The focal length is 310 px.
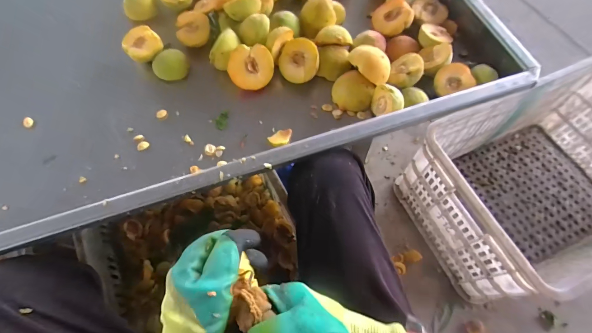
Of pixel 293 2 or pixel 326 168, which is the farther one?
pixel 293 2

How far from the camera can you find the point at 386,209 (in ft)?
2.702

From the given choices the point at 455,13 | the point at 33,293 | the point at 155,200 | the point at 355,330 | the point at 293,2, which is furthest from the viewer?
the point at 293,2

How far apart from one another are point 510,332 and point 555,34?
1126 millimetres

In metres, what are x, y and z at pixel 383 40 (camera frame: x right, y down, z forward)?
(0.143, -0.206, 0.504)

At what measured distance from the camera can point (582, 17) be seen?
1117mm

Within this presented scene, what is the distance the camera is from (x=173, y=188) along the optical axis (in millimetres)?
374

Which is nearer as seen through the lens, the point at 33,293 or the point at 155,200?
the point at 155,200

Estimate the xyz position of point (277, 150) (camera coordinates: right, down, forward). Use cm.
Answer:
(-2.4, -2.0, 39.0)

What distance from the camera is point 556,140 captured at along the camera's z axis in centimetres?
89.7

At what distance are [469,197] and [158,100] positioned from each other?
56.4 cm

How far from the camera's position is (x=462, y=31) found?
0.528m

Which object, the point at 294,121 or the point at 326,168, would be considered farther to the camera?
the point at 294,121

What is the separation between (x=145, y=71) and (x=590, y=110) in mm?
1043

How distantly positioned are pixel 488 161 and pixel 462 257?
342 millimetres

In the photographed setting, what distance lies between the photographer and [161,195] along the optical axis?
370 mm

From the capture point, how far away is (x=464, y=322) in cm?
71.2

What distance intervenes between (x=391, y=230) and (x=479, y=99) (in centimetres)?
46.2

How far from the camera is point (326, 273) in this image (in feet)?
1.225

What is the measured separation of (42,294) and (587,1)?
1.744 meters

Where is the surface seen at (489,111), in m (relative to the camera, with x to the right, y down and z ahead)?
(0.404, -0.115, 0.641)

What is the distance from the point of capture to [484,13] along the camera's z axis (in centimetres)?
49.4

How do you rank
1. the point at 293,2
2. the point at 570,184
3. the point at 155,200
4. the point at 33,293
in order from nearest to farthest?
the point at 155,200 → the point at 33,293 → the point at 293,2 → the point at 570,184
